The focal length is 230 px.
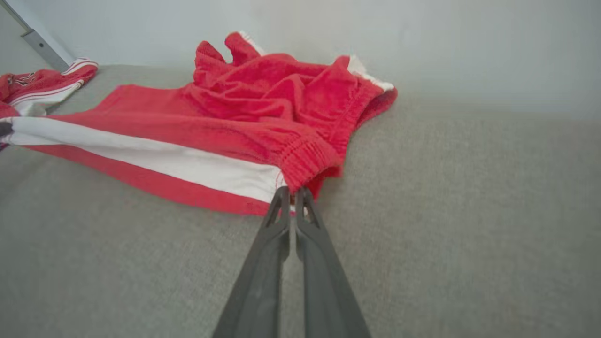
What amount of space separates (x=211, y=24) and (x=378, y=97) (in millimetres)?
378

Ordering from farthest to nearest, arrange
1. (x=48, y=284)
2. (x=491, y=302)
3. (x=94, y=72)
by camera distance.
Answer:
(x=94, y=72), (x=48, y=284), (x=491, y=302)

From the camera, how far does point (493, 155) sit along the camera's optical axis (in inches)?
6.18

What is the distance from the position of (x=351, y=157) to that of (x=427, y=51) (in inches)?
9.39

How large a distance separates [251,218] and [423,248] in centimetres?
10.4

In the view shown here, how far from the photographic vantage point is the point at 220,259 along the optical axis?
0.140 meters

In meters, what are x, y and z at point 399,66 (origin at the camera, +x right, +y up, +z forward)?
(0.147, 0.150, 0.335)

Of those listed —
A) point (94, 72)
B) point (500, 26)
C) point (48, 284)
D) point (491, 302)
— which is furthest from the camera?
point (94, 72)

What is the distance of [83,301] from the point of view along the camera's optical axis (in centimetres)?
13.9

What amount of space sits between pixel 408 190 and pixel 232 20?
1.363 ft

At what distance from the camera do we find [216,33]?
0.434 meters

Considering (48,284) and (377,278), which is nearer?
(377,278)

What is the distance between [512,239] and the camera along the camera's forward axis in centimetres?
12.2

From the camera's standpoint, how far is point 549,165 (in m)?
0.146

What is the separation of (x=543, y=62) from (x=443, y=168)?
0.245m

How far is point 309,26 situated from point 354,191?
0.303m

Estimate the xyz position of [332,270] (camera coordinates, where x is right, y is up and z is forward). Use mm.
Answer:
(9, -28, 62)

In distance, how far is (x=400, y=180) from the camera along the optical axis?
154 mm

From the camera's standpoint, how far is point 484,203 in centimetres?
13.6

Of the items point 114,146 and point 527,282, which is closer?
point 527,282

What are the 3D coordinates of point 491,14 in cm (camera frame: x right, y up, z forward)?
(21.4, 17.1, 24.3)

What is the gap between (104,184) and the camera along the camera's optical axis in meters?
0.193

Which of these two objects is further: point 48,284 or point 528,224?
point 48,284
